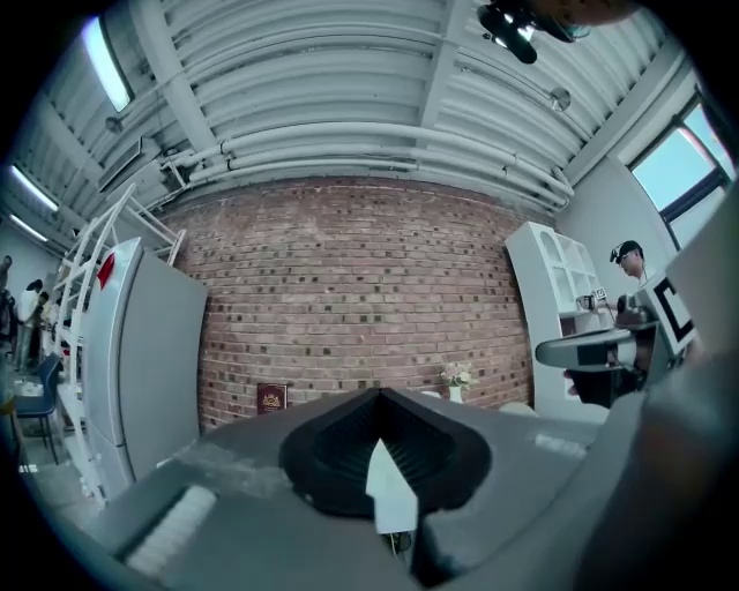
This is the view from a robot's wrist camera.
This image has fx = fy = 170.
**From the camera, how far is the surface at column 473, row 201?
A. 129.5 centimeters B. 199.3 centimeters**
A.

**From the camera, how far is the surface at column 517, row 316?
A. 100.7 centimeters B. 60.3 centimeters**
A.

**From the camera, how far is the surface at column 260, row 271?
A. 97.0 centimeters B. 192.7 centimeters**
A.

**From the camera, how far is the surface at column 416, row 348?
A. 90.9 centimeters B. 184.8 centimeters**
A.

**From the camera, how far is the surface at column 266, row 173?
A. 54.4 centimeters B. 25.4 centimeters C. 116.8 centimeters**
C.

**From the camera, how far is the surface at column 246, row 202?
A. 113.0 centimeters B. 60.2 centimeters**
A.

